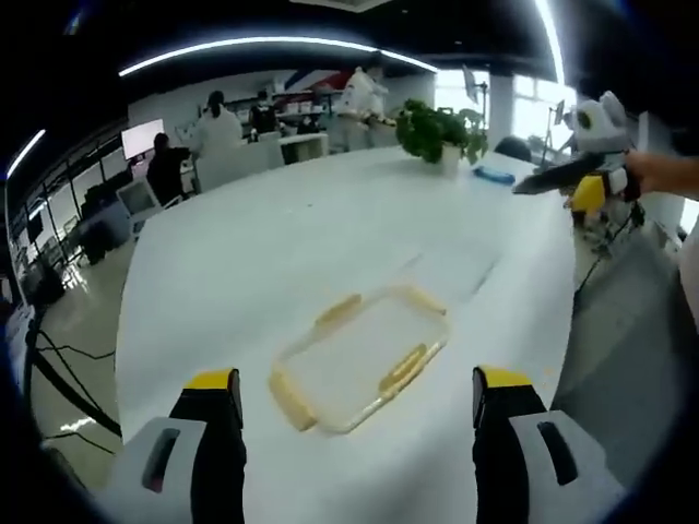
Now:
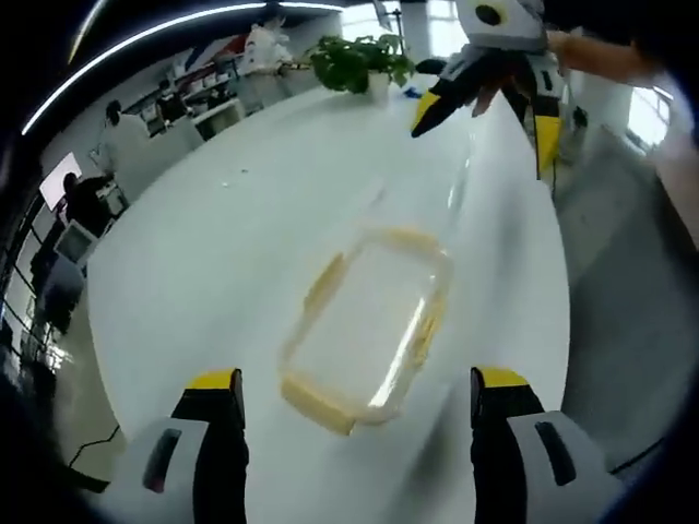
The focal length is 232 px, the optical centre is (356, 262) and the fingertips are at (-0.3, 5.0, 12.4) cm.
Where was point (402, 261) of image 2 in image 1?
[410, 317]
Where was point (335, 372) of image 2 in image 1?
[317, 381]
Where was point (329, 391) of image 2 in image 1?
[304, 391]
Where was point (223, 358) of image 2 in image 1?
[229, 353]
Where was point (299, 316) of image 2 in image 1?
[308, 332]
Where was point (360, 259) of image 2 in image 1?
[376, 306]
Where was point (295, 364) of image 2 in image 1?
[288, 365]
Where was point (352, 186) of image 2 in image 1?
[395, 245]
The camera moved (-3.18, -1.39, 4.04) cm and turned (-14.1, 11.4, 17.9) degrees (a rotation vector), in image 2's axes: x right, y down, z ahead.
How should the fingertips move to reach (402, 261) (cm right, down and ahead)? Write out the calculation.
Match in image 1: (410, 317)
Lens distortion: small
With the camera's turn undone = (410, 317) rotated by (14.1, -11.4, -17.9) degrees = (368, 248)
Parallax in x = 368 - 402 = -34 px
Pixels from centre = 368 - 356 = 12 px
Depth = (focal length × move right - pixels from centre × move ahead) / parallax = (232 × (-3.18) - 12 × 4.04) / (-34) = (-737.76 - 48.48) / (-34) = -786.24 / (-34) = 23.1 cm
Right of the camera = (x - centre x) × depth / focal length = (402 - 356) × 23.1 / 232 = 4.6 cm
Down from the camera = (y - centre y) × depth / focal length = (261 - 262) × 23.1 / 232 = -0.1 cm
From the fingertips = (right, down, depth) - fingertips = (4.6, -0.1, 23.1) - (-0.3, 5.0, 12.4) = (4.9, -5.1, 10.7) cm
Between the fingers? no
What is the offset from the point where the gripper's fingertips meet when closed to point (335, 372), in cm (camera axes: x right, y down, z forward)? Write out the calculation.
Match in image 1: (317, 381)
Lens distortion: too large to triangulate
Depth ≈ 17.3 cm
Right of the camera ≈ -1.7 cm
Down from the camera ≈ 8.9 cm
From the fingertips = (right, down, depth) - fingertips = (-1.7, 8.9, 17.3) - (-0.3, 5.0, 12.4) = (-1.4, 3.9, 4.9) cm
Between the fingers? no
